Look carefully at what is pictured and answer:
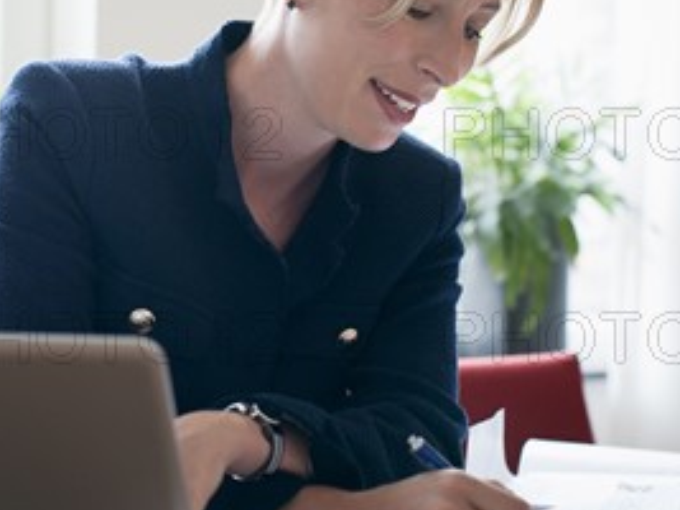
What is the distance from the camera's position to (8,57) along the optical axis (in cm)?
312

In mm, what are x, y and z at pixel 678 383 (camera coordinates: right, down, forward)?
(694, 264, 3846)

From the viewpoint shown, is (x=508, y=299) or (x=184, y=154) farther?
(x=508, y=299)

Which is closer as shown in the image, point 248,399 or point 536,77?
point 248,399

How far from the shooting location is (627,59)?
12.6 feet

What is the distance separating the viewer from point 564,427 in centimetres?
235

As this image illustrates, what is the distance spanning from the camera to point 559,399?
235 centimetres

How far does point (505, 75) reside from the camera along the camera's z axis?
3764mm

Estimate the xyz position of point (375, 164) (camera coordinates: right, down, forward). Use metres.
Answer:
(0.04, -0.09, 1.93)

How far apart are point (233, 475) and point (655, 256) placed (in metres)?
2.37

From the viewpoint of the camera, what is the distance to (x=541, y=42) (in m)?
3.94

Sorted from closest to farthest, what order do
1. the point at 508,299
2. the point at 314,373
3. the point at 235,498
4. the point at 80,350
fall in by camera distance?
1. the point at 80,350
2. the point at 235,498
3. the point at 314,373
4. the point at 508,299

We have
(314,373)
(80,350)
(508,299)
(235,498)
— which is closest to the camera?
(80,350)

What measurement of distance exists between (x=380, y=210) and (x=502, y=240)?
1.70 m

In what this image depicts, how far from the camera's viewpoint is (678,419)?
3832mm

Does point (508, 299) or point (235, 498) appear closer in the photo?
point (235, 498)

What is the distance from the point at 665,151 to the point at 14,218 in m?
2.32

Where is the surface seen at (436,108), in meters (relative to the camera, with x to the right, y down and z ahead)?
(0.20, -0.30, 3.73)

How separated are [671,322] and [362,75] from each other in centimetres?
219

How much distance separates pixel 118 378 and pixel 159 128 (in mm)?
676

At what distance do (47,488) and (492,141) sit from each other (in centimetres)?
243

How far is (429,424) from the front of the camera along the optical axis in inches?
69.6

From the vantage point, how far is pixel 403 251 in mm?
1870
